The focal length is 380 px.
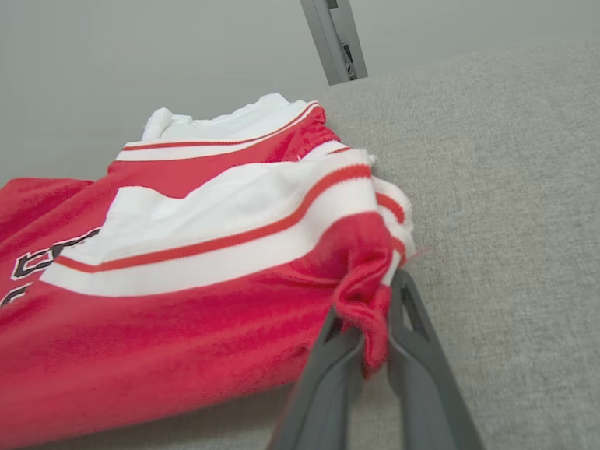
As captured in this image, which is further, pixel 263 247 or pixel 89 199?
pixel 89 199

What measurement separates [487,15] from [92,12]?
0.577 metres

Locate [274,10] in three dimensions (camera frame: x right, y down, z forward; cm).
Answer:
(-3.4, -30.9, 58.6)

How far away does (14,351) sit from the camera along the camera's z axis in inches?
6.96

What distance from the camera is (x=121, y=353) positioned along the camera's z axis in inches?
6.39

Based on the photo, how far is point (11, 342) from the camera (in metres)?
0.179

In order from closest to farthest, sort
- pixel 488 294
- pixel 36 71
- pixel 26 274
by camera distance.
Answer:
1. pixel 488 294
2. pixel 26 274
3. pixel 36 71

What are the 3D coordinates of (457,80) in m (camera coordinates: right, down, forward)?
(0.115, -0.106, 0.272)

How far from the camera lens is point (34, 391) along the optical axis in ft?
0.525

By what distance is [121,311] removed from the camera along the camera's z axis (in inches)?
6.70

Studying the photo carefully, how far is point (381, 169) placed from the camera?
209mm

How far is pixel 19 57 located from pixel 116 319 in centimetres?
71.1

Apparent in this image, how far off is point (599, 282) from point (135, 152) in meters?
0.292

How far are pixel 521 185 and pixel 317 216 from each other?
97 millimetres

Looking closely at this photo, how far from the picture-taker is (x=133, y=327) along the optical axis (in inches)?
6.51

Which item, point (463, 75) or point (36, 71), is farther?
point (36, 71)

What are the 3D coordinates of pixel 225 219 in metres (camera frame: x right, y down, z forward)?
(-0.034, -0.002, 0.190)

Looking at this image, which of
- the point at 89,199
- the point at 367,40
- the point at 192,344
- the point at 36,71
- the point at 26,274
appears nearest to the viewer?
the point at 192,344

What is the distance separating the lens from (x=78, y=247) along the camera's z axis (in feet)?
0.743

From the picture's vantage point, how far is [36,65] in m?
0.704

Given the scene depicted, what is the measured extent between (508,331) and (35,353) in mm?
187

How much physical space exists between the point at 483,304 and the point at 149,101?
70.0cm

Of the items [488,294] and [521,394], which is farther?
[488,294]
